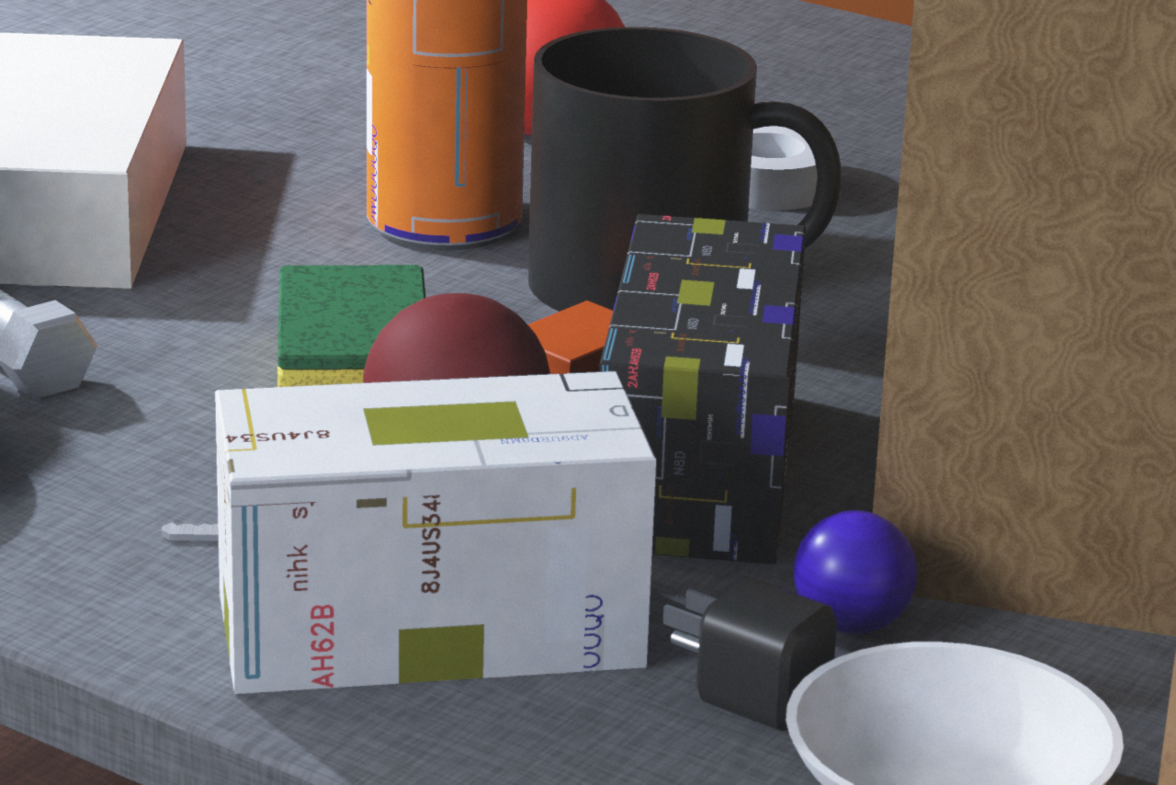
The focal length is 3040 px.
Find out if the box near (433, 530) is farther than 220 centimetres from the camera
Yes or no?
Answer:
No
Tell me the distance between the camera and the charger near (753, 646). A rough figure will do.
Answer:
92 centimetres or so.
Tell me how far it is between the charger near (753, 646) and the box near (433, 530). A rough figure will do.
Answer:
Estimated: 10 centimetres.
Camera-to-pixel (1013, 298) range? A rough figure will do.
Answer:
Approximately 96 centimetres.
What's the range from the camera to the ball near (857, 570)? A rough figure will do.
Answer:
It's 97 centimetres away.
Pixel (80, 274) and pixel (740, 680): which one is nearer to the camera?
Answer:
Pixel (740, 680) sits closer.
